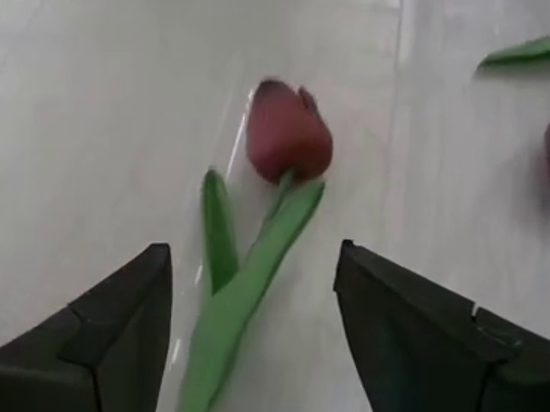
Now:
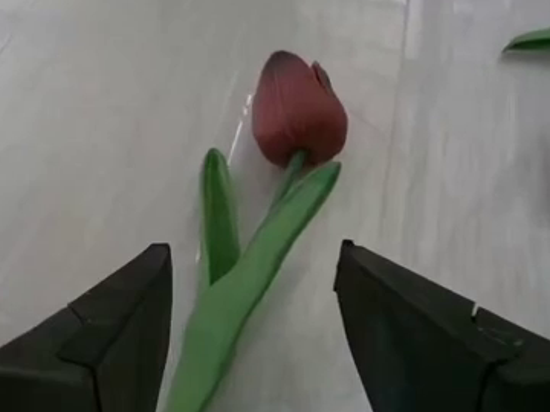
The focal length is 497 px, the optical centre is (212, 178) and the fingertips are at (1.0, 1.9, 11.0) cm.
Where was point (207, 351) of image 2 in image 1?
[210, 357]
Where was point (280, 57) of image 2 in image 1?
[268, 86]
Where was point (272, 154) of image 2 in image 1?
[265, 173]
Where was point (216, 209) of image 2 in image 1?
[215, 227]
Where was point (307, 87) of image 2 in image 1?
[294, 113]
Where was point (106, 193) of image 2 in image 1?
[111, 210]
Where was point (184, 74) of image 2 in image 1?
[181, 94]
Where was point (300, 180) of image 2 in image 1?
[290, 198]
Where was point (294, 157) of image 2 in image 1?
[284, 176]
